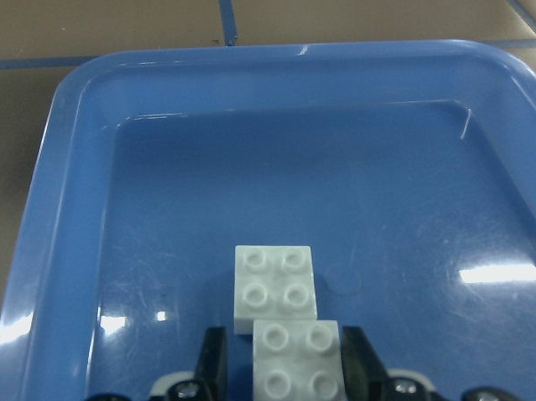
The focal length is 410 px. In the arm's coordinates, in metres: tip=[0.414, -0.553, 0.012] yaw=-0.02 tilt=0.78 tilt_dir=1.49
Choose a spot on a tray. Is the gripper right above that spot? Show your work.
Tray: at (382, 155)
Spot straight below the gripper: (283, 350)
Gap right in the image ≈ 0.063 m
Gap up in the image ≈ 0.110 m
Image right, in the arm's axes = (cos(yaw), sin(yaw)) = (cos(-0.02), sin(-0.02)) = (1.000, -0.020)
Image up, in the arm's axes = (-sin(yaw), cos(yaw)) = (0.020, 1.000)
Move = gap right × image right + gap up × image up = 0.063 × (1.000, -0.020) + 0.110 × (0.020, 1.000) = (0.065, 0.109) m
Target = tip + move = (0.414, -0.553) + (0.065, 0.109) = (0.479, -0.444) m
Length of the move = √(0.065² + 0.109²) = 0.127 m
Lined up (within 0.02 m)? 0.127 ≥ 0.02, so no
